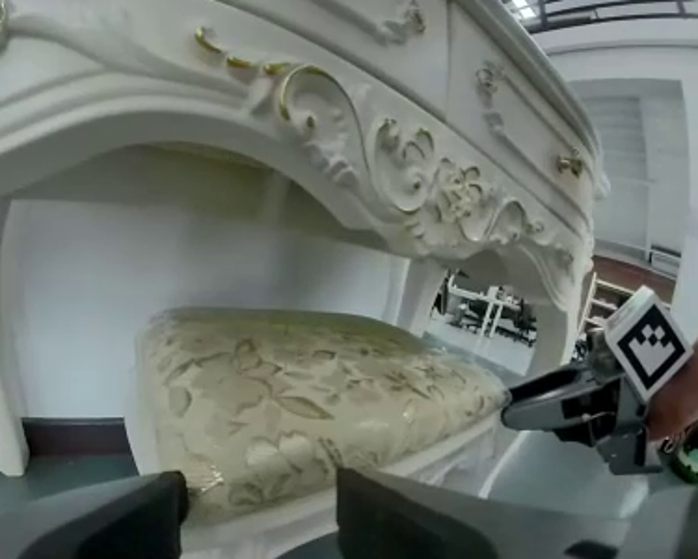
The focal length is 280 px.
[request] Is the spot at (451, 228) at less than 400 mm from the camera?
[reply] Yes
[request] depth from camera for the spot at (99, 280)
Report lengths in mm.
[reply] Approx. 362 mm
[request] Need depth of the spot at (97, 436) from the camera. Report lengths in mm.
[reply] Approx. 371 mm
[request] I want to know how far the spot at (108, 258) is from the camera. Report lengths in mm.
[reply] Approx. 368 mm
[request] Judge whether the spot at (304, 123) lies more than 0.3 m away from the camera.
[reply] No
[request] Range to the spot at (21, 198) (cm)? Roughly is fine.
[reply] Approx. 25 cm
